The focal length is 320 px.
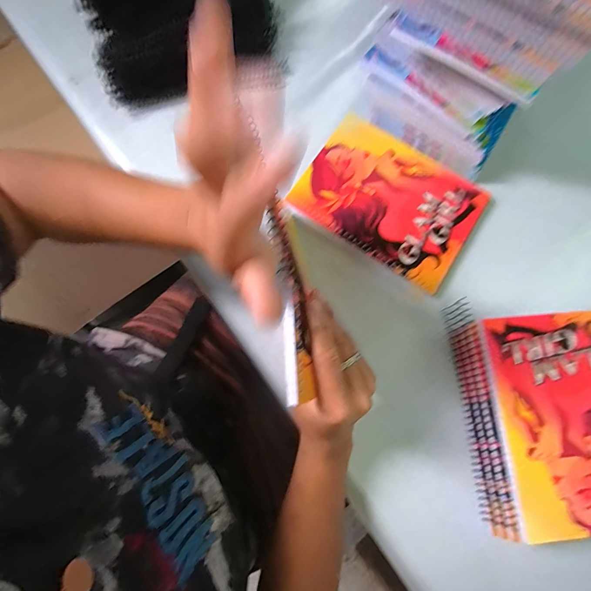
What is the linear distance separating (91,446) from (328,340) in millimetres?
169

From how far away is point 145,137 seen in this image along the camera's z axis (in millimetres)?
402

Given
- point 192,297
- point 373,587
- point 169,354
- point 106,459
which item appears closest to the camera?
point 106,459

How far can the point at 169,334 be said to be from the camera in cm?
45.6

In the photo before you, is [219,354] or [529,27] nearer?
[529,27]

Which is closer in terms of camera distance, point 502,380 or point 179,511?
point 179,511

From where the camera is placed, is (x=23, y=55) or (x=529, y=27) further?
(x=23, y=55)

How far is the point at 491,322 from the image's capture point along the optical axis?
317mm

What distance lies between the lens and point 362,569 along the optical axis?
101.4 cm

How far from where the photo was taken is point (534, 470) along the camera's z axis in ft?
0.95

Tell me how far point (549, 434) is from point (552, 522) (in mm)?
73

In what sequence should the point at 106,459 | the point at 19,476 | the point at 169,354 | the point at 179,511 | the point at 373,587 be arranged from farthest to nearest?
the point at 373,587, the point at 169,354, the point at 179,511, the point at 106,459, the point at 19,476

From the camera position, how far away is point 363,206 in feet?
1.21

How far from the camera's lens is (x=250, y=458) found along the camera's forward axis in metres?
0.41

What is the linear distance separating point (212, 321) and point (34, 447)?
0.30 metres

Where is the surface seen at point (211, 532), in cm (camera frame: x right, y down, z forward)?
(-6.7, 18.9, 25.4)

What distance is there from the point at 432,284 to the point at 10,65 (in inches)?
30.11

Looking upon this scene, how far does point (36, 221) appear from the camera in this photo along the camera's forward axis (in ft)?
0.83

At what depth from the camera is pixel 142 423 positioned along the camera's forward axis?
25.7 centimetres

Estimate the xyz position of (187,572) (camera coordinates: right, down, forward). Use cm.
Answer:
(-7.4, 19.2, 22.1)

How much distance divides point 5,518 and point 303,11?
58.4 cm

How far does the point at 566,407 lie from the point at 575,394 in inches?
0.62

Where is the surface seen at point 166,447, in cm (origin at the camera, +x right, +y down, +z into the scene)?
(-10.3, 12.2, 25.7)
